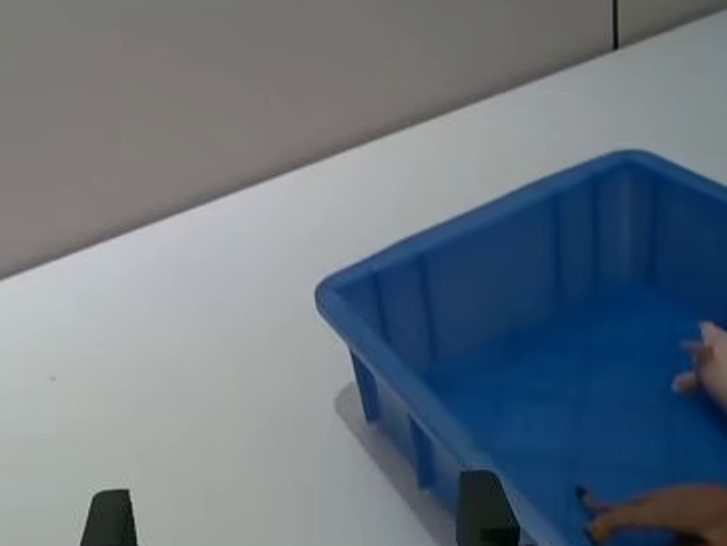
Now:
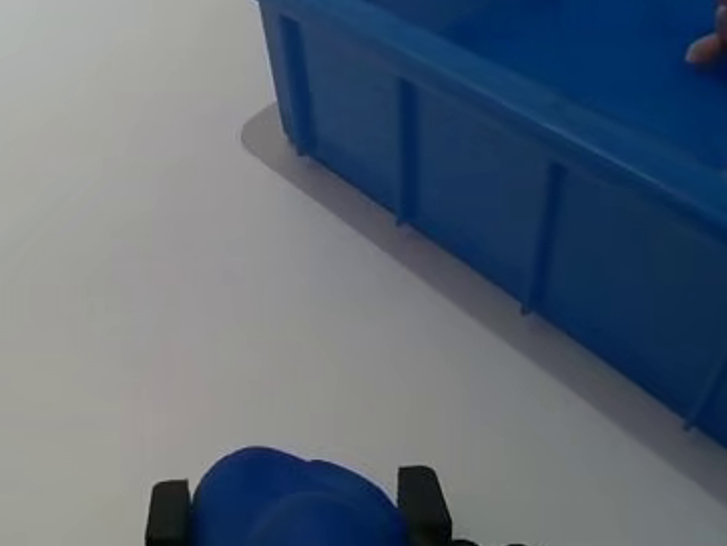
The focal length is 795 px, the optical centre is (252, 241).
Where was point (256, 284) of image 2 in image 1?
[317, 516]
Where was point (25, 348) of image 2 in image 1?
[160, 534]
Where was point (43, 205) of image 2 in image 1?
[193, 432]
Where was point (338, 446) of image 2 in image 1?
out of view
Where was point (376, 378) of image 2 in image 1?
out of view
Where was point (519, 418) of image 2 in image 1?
out of view
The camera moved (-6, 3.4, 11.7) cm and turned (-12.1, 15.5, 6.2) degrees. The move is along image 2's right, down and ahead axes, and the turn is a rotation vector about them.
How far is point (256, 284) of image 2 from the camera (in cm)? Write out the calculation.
Same point in image 1: (317, 516)
Lens distortion: small
Without the rotation = (317, 516) rotated by (12.1, -15.5, -6.2) degrees = (121, 343)
Disparity in x = 121 - 256 = -135 px
Pixels from centre = 121 - 252 = -131 px
Depth = (focal length × move right - pixels from centre × move ahead) / disparity = (795 × (-6) - (-131) × 11.7) / (-135) = (-4770 - (-1532.7)) / (-135) = -3237.3 / (-135) = 24.0 cm
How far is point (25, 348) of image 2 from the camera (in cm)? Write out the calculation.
Same point in image 1: (160, 534)
Lens distortion: small
Without the rotation = (160, 534) rotated by (12.1, -15.5, -6.2) degrees = (-35, 386)
Disparity in x = -35 - 25 = -60 px
Pixels from centre = -35 - 252 = -287 px
Depth = (focal length × move right - pixels from centre × move ahead) / disparity = (795 × (-6) - (-287) × 11.7) / (-60) = (-4770 - (-3357.9)) / (-60) = -1412.1 / (-60) = 23.5 cm
